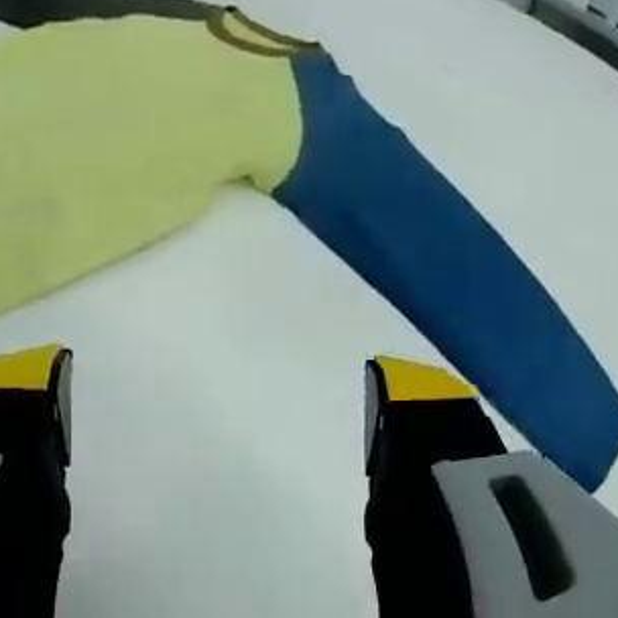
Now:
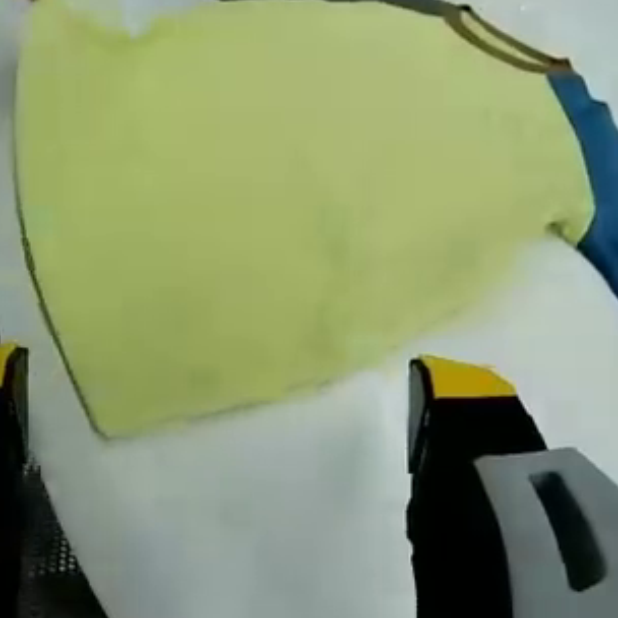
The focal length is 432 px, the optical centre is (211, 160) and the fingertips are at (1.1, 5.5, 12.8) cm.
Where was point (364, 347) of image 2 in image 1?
[66, 273]
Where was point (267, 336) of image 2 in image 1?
[2, 270]
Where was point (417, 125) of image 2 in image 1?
[142, 114]
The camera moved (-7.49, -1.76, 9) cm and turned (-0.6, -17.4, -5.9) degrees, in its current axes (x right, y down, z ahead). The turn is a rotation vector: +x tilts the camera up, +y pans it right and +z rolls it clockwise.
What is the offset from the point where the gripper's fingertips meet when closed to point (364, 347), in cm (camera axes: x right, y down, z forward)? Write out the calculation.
In image 1: (66, 273)
Lens distortion: too large to triangulate
Depth ≈ 14.8 cm
Right of the camera ≈ 5.9 cm
Down from the camera ≈ 7.2 cm
Offset = (right, down, depth) - fingertips = (5.9, 7.2, 14.8) - (1.1, 5.5, 12.8) = (4.8, 1.7, 2.0) cm
Would closing now pinch that exact spot? no
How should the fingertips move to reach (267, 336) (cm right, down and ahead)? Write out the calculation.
In image 1: (2, 270)
Lens distortion: too large to triangulate
Depth ≈ 15.6 cm
Right of the camera ≈ 2.2 cm
Down from the camera ≈ 6.8 cm
Offset = (right, down, depth) - fingertips = (2.2, 6.8, 15.6) - (1.1, 5.5, 12.8) = (1.1, 1.3, 2.8) cm
Would closing now pinch that exact spot? no
